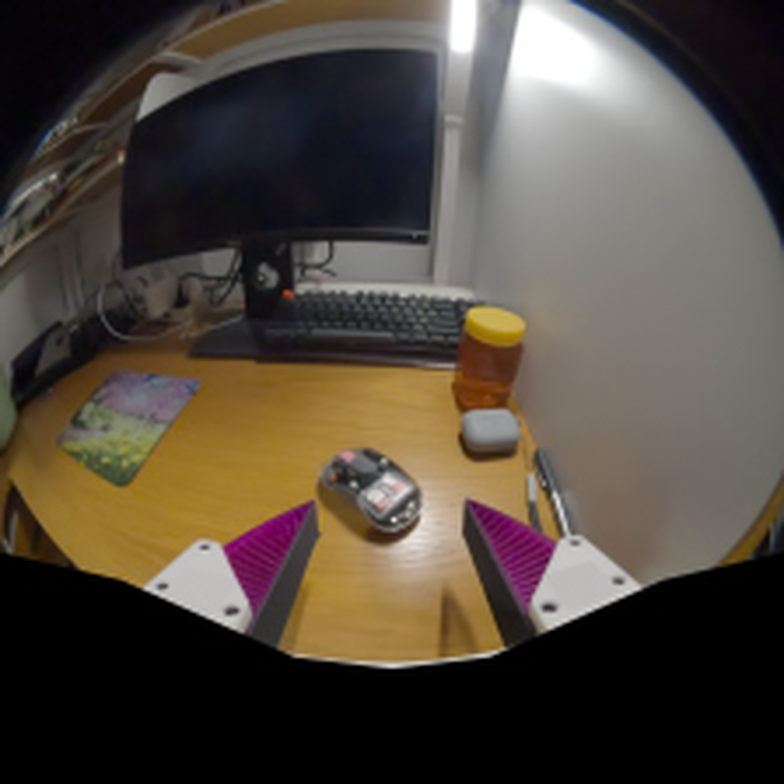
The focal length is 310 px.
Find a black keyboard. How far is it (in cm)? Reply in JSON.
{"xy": [369, 327], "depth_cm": 44.5}
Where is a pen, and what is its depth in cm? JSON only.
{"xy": [544, 460], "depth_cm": 29.9}
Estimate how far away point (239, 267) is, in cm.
49.9
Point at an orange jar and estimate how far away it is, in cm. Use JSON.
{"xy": [491, 344], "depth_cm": 33.2}
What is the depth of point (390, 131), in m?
0.287
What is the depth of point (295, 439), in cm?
32.9
